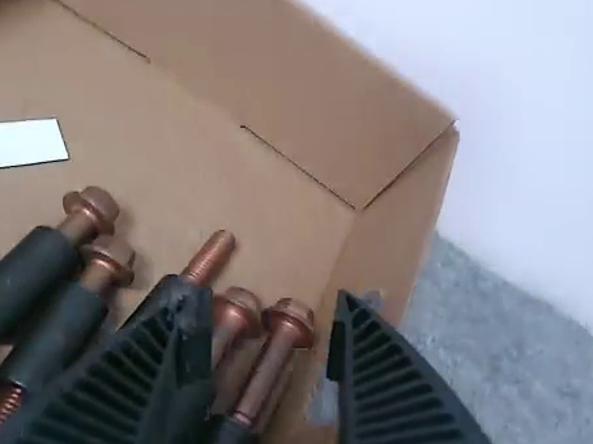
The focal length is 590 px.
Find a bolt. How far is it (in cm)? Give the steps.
Position in the image: (290, 320)
Endpoints: (259, 420), (297, 300)
Span in pixels = sqrt((297 - 259)^2 + (420 - 300)^2) = 126 px
Physical span ≈ 4.3 cm
Distance = focal length * physical span / span in pixels = 590 * 4.3 / 126 = 20.1 cm
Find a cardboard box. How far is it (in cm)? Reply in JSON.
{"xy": [208, 99], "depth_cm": 26.0}
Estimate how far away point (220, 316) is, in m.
0.201
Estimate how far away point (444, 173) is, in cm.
20.7
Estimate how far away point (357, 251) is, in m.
0.235
